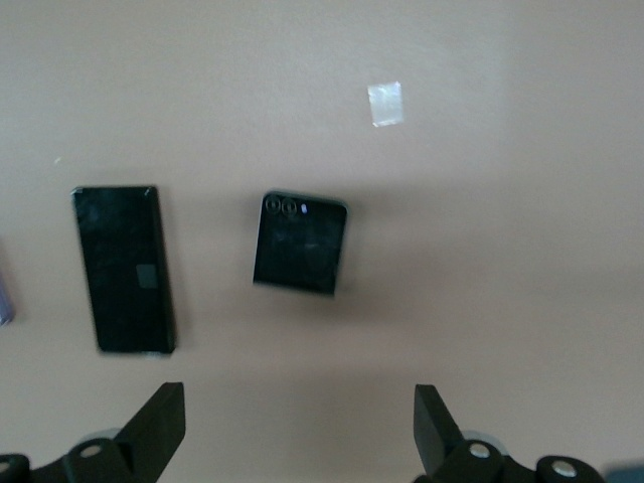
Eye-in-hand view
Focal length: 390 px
Query: Measure the long slim black phone @ [126, 268] for me, longest side. Use a full sentence.
Result: The estimate for the length of the long slim black phone @ [126, 268] is 6.0 inches.
Query: What does the long slim black phone @ [126, 268] measure across? Use a full sentence.
Result: The physical width of the long slim black phone @ [126, 268] comes out to 2.9 inches.
Query: The long slim black phone @ [126, 268] — depth? Use a full sentence.
Result: The long slim black phone @ [126, 268] sits 13.5 inches from the camera.
Query: Is the small squarish black phone @ [301, 244] small enough across to fit a 1.3 inches opening? (yes/no)
Result: no
Query: Could you work out the distance between the long slim black phone @ [126, 268] and the small squarish black phone @ [301, 244]? Use a full sentence.
Result: Taking depth into account, the long slim black phone @ [126, 268] and the small squarish black phone @ [301, 244] are 6.2 inches apart.
